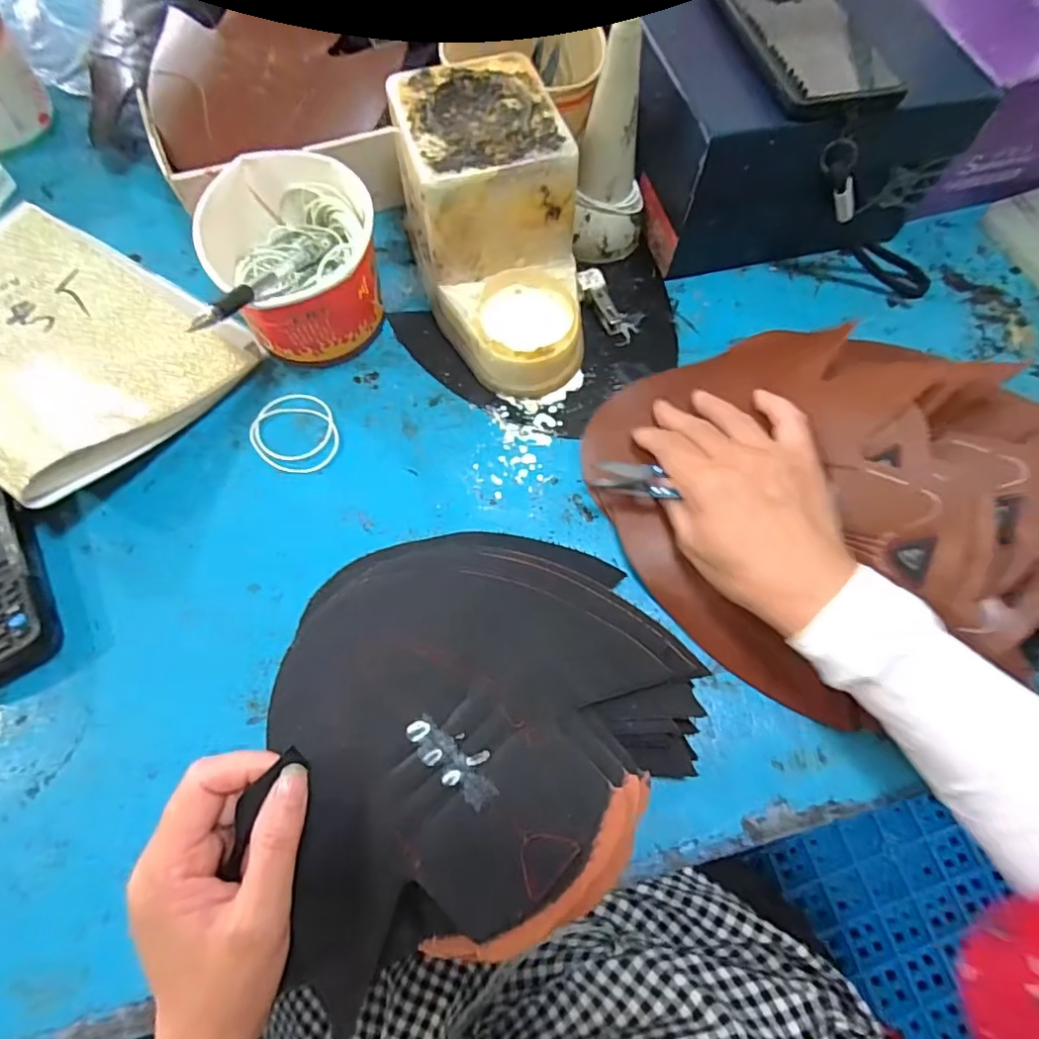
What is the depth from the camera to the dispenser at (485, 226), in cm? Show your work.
Edges: (472, 59), (524, 399)
Physical size across the line of sight ≈ 23.8 cm
Size in the image = √((524 - 472)² + (399 - 59)²) = 344 px
Focal length ≈ 570 px
Distance = focal length · physical size / size in the image = 570 · 23.8 / 344 = 39.4 cm
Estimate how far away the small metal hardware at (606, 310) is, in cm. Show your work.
Edges: (577, 273), (636, 333)
Physical size across the line of sight ≈ 6.4 cm
Size in the image = √((636 - 577)² + (333 - 273)²) = 84 px
Distance = focal length · physical size / size in the image = 570 · 6.4 / 84 = 43.4 cm
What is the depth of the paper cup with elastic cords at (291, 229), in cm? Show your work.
Edges: (289, 150), (289, 362)
Physical size across the line of sight ≈ 14.8 cm
Size in the image = 362 - 150 = 212 px
Distance = focal length · physical size / size in the image = 570 · 14.8 / 212 = 39.8 cm
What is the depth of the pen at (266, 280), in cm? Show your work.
Edges: (192, 332), (316, 246)
Physical size across the line of sight ≈ 9.3 cm
Size in the image = √((316 - 192)² + (332 - 246)²) = 151 px
Distance = focal length · physical size / size in the image = 570 · 9.3 / 151 = 35.1 cm
